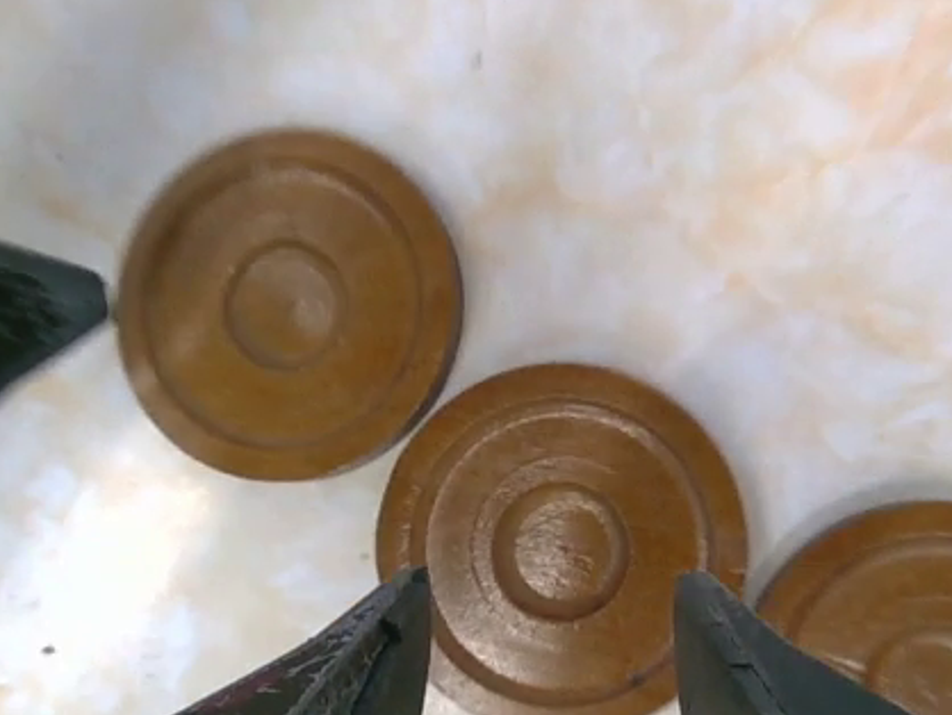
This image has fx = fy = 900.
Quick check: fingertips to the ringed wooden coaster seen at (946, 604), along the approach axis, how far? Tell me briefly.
Around 49 millimeters to go.
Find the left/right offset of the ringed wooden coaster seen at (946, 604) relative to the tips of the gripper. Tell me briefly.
About 108 millimeters right.
